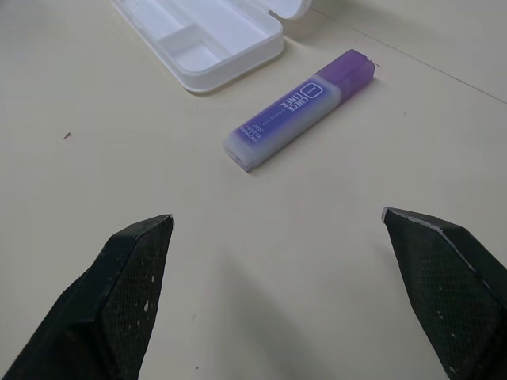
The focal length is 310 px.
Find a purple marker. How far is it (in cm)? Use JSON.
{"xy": [250, 144], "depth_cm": 18.1}
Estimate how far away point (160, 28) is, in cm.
27.9
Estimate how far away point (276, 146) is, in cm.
18.6
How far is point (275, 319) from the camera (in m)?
0.13
